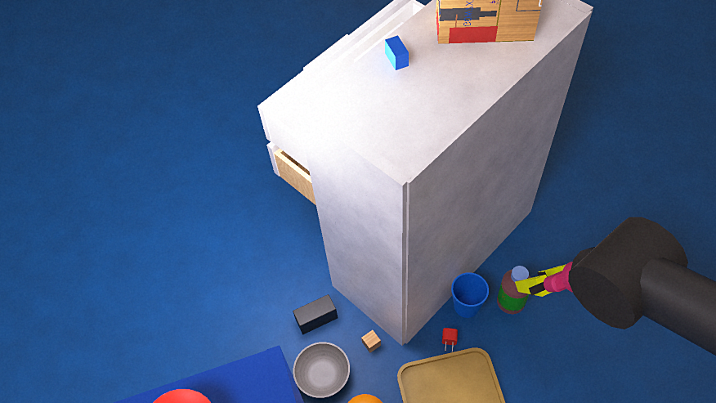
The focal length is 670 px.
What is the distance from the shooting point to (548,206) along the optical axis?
4.629 feet

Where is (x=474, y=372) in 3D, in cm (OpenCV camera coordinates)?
(21.4, 31.4, 122.5)

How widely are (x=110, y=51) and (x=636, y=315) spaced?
4.707 feet

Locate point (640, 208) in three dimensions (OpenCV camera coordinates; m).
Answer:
(0.592, 0.014, 1.397)

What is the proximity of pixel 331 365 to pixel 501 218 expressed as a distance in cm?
42.1

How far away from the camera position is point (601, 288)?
0.878m

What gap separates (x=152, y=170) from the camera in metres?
1.520

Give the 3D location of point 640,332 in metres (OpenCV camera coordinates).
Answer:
(0.530, 0.246, 1.252)

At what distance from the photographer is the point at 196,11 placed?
1803 mm

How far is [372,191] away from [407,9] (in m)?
0.448

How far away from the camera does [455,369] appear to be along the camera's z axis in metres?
1.230

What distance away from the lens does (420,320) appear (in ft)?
4.074

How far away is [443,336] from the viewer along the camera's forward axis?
4.076ft

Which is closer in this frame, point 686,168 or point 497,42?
point 497,42

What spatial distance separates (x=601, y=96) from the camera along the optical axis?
156.4 centimetres

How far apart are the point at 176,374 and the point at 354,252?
441 millimetres

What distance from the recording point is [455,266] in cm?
120.2

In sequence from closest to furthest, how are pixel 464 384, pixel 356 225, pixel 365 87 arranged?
1. pixel 365 87
2. pixel 356 225
3. pixel 464 384

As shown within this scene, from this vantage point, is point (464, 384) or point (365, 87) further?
point (464, 384)

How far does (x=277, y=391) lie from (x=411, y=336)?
56.1 centimetres

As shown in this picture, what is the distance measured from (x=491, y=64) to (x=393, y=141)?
187mm

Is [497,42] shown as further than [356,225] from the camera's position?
No

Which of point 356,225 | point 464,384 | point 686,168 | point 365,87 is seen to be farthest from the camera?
point 686,168
